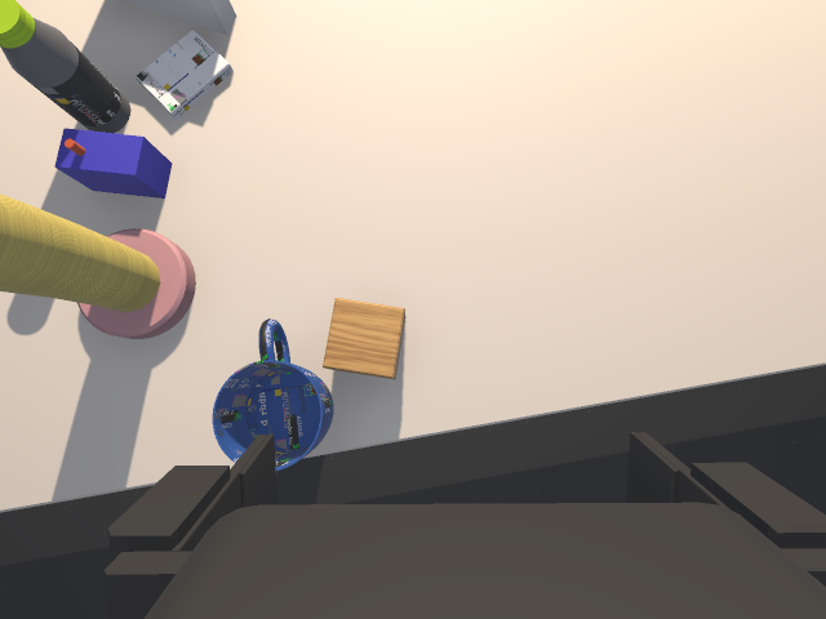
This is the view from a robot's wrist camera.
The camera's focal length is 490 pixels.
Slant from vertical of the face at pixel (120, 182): 0°
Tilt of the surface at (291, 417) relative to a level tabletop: 0°
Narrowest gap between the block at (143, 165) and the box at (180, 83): 41 mm
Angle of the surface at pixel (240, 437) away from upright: 3°
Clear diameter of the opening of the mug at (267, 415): 70 mm
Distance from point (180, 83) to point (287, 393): 289 mm
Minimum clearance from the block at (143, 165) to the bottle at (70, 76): 19 mm
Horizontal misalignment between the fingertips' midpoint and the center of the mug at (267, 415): 107 mm
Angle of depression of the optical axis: 81°
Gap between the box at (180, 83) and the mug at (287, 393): 215 mm
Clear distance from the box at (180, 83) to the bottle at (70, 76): 18 mm
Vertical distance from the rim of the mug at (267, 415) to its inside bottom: 73 mm
